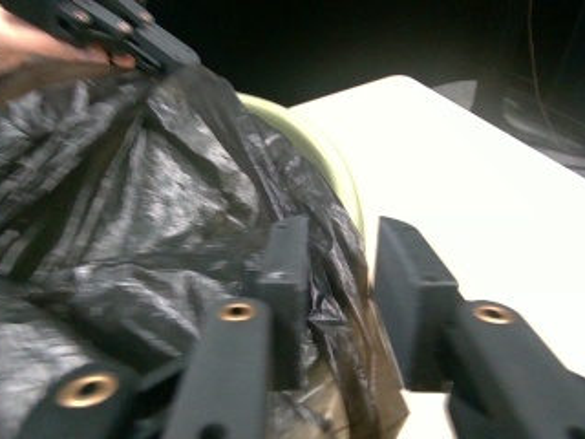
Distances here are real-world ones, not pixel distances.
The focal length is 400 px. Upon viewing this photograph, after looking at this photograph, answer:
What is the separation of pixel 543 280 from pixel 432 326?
31.7cm

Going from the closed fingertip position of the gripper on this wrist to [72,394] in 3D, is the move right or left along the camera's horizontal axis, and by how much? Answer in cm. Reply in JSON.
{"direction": "left", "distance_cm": 4.2}

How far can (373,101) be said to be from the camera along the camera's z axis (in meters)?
0.585

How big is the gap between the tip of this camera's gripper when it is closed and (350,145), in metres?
0.416

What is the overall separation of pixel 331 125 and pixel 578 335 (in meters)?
0.375

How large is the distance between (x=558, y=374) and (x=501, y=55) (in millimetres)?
1664

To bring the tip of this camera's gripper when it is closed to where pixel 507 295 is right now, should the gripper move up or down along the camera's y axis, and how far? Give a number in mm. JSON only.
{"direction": "down", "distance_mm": 56}

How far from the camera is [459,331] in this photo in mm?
67

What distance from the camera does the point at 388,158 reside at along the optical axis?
0.479 m

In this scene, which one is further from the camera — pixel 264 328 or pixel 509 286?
pixel 509 286

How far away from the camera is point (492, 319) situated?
68mm

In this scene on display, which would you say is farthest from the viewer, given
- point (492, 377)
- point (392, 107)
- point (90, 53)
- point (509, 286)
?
point (392, 107)

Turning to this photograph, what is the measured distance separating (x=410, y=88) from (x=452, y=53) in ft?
3.388

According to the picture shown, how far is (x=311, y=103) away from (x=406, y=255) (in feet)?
1.819

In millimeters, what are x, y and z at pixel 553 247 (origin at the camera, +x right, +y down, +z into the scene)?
(236, 26, 352)

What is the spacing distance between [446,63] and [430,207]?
129.0cm

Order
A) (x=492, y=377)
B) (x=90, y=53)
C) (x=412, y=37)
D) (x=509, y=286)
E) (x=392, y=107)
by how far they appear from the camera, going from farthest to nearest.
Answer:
(x=412, y=37)
(x=392, y=107)
(x=509, y=286)
(x=90, y=53)
(x=492, y=377)

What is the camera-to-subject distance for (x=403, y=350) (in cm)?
8.0

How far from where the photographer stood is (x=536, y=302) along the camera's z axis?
0.315 m

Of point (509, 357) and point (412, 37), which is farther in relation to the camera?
point (412, 37)

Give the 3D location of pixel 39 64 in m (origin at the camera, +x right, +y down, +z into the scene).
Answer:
(-0.145, -0.089, 0.229)

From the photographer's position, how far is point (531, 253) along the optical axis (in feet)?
1.152

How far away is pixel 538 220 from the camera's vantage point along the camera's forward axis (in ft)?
1.241

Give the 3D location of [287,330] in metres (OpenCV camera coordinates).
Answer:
(-0.001, 0.021, 0.076)

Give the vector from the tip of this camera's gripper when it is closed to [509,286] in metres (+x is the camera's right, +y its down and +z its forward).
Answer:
(0.171, 0.050, 0.217)

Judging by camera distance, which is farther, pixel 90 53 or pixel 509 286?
pixel 509 286

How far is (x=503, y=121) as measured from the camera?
61.84 inches
